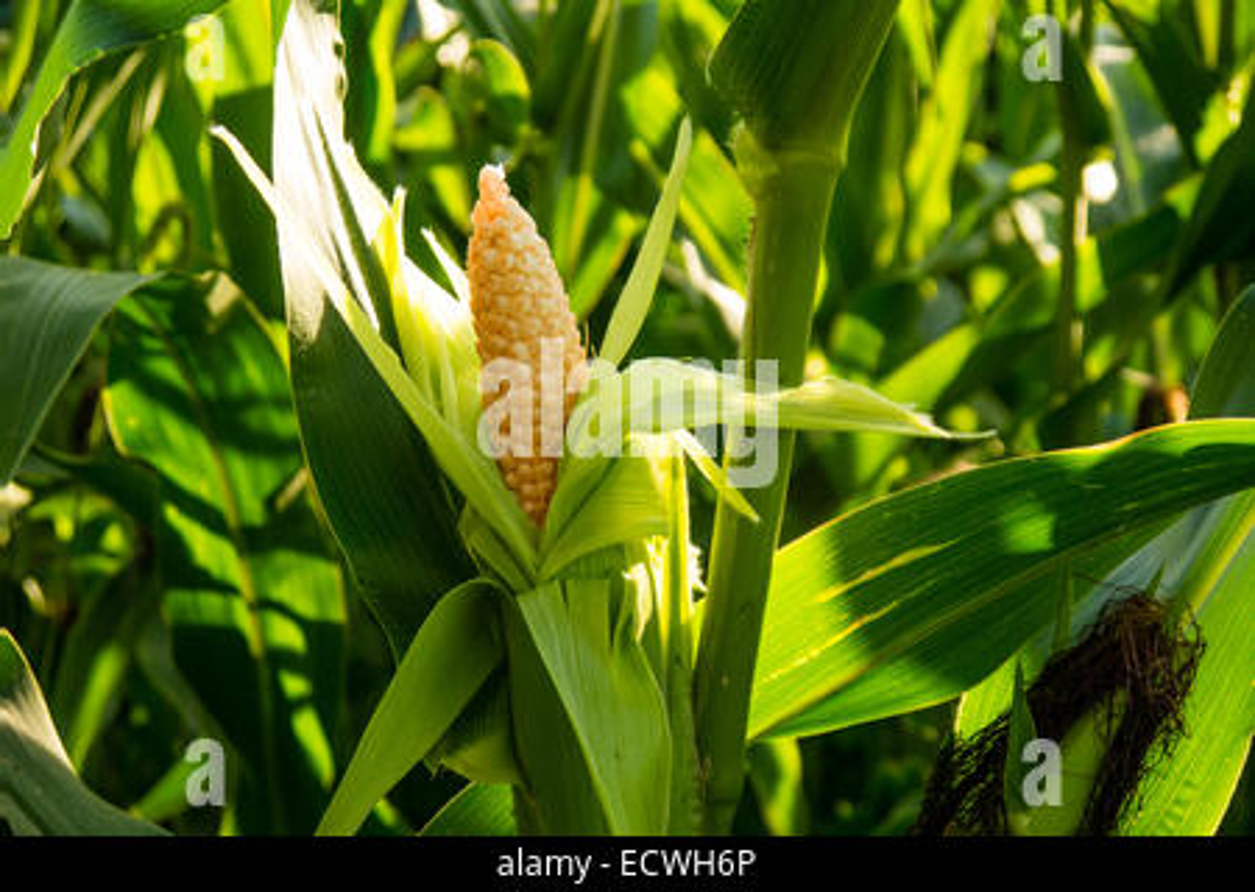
depth of the green corn leaf at (726, 405)	29.8 inches.
the plant stem at (734, 536) range from camera	32.5 inches.
the broad green leaf at (232, 531) distance from viewpoint	44.2 inches.
the surface at (1239, 324) camera depth	39.3 inches.
